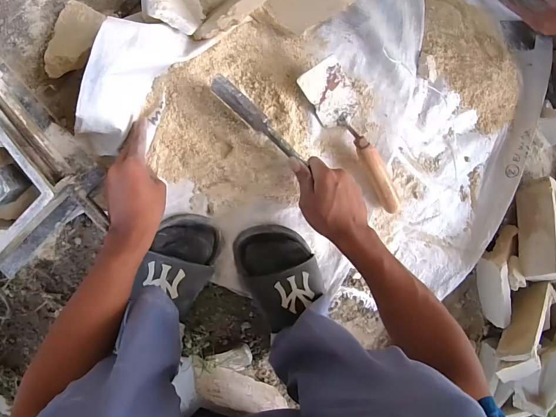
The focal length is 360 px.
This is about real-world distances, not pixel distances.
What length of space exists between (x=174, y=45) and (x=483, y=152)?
0.595m

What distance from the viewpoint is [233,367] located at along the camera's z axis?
574 mm

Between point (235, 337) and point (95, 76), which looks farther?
point (235, 337)

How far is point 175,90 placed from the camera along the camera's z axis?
478 mm

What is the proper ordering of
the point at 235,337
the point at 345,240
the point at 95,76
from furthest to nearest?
the point at 235,337 → the point at 345,240 → the point at 95,76

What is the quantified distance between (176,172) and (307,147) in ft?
0.660

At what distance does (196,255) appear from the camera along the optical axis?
0.502m

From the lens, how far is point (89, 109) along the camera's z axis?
0.387m

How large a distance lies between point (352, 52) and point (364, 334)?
502 millimetres

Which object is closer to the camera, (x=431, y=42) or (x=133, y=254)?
(x=133, y=254)

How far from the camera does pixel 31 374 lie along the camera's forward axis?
259 mm

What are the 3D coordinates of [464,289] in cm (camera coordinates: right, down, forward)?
(42.4, 17.3, 71.4)

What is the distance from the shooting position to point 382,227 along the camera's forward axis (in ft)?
1.989

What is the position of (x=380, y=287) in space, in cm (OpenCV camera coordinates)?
(13.1, 9.6, 43.6)

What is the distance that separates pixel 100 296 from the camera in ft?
1.117

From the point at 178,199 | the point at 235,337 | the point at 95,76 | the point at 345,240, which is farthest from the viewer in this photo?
the point at 235,337

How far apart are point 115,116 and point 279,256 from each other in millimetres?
304

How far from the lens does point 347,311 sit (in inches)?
24.50

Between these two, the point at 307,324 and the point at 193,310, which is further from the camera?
the point at 193,310

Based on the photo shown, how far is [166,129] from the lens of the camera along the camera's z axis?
0.485m

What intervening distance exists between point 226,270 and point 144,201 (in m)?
0.187

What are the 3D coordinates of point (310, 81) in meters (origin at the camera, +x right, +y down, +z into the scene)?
(0.051, -0.179, 0.491)

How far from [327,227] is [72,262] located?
1.283ft
